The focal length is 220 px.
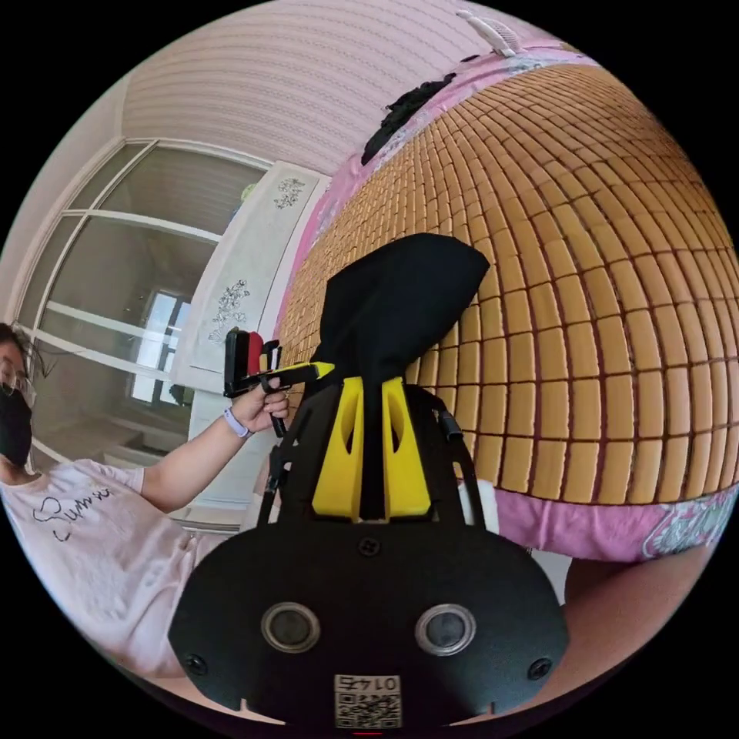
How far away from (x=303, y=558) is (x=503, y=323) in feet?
0.725

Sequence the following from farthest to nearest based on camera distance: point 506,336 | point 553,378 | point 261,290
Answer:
point 261,290, point 506,336, point 553,378

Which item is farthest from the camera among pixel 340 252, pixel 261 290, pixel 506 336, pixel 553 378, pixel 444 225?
pixel 261 290

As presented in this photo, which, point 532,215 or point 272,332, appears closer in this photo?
point 532,215

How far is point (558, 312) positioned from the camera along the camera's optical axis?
13.6 centimetres

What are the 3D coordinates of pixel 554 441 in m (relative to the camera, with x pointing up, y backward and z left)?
(-0.049, -0.124, -0.139)

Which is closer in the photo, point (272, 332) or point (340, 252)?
point (340, 252)

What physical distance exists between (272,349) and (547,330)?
40.86 inches

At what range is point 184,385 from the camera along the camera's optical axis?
1019mm

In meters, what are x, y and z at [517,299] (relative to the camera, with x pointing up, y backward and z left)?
(0.074, -0.170, -0.140)

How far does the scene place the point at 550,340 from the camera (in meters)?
0.141

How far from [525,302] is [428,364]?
0.409 ft

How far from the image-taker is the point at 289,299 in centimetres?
115.4

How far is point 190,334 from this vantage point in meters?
1.038

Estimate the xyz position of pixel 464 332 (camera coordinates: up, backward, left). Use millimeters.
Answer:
(47, -214, -100)

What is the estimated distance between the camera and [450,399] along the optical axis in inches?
8.32

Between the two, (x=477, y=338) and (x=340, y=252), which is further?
(x=340, y=252)

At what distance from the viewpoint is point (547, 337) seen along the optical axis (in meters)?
0.142

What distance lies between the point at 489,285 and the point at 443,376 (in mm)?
112

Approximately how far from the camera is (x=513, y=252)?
0.177 m

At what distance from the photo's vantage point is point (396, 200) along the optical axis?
41.9cm

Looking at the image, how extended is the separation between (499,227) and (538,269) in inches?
3.35

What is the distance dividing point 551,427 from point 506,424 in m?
0.039
